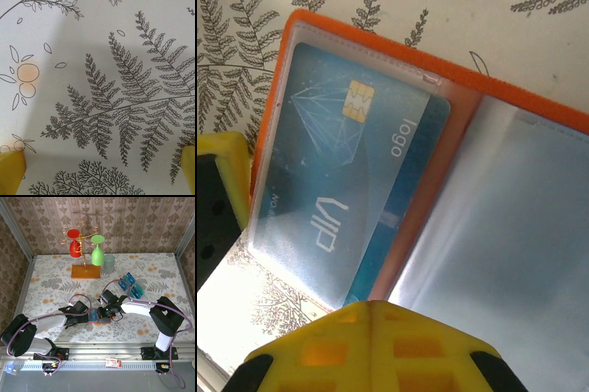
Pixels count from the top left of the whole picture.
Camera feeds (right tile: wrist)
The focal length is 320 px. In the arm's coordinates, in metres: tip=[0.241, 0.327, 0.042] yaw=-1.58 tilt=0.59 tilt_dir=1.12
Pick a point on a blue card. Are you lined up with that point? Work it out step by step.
Blue card: at (340, 188)
Where the gripper would land: (398, 290)
Gap right in the image ≈ -0.019 m
Gap up in the image ≈ 0.035 m
Image right, in the arm's axes = (cos(yaw), sin(yaw)) = (cos(-1.58), sin(-1.58)) = (-0.009, -1.000)
Image up, in the arm's axes = (-sin(yaw), cos(yaw)) = (1.000, -0.009)
Move = gap right × image right + gap up × image up = -0.019 × (-0.009, -1.000) + 0.035 × (1.000, -0.009) = (0.035, 0.019) m
Target = tip + move = (0.241, 0.327) + (0.035, 0.019) = (0.276, 0.346) m
Distance to move = √(0.035² + 0.019²) = 0.040 m
Lined up (within 0.02 m)? 0.040 ≥ 0.02, so no
